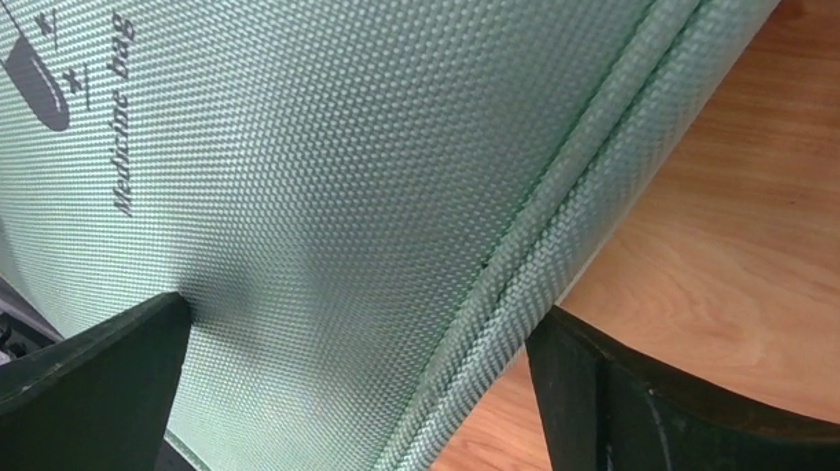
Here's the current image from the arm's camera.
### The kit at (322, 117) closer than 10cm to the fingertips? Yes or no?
Yes

